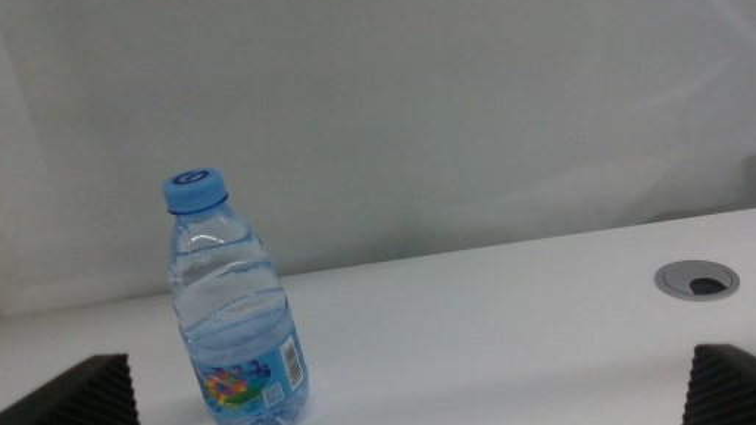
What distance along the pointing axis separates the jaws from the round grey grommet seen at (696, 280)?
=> 34.8 centimeters
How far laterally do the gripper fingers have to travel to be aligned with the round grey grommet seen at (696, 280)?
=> 21.9 centimeters to the right
